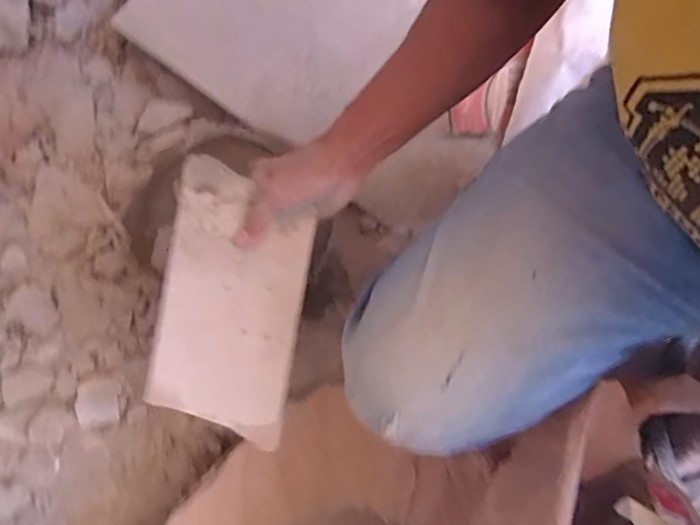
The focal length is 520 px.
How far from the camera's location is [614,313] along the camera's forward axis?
38.6 centimetres

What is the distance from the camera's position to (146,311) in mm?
721

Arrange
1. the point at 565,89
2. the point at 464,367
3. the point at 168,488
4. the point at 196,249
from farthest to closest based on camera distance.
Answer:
the point at 565,89
the point at 168,488
the point at 196,249
the point at 464,367

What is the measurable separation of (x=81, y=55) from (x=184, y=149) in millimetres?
304

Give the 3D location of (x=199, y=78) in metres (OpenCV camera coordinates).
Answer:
(-0.226, -0.276, 0.767)

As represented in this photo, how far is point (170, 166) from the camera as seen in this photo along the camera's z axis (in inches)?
25.49

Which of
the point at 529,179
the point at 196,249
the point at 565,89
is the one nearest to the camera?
the point at 529,179

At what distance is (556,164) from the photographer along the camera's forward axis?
16.36 inches

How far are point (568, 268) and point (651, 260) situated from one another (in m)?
0.06

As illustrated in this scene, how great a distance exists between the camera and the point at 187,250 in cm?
46.2

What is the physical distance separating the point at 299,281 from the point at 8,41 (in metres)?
0.67

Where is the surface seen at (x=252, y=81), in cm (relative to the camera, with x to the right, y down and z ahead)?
(-14.8, -27.3, 77.8)

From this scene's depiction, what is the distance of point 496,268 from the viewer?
38.1 centimetres

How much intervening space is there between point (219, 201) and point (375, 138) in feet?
0.49

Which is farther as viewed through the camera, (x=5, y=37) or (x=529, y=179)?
(x=5, y=37)

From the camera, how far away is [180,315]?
1.510 ft

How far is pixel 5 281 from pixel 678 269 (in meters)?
0.80

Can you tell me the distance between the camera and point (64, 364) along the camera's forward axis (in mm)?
677

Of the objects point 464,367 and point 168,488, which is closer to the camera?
point 464,367

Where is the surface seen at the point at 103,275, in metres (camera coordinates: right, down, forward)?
(-0.355, 0.019, 0.728)

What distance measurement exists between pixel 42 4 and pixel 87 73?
111 mm

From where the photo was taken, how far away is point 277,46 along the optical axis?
2.587ft
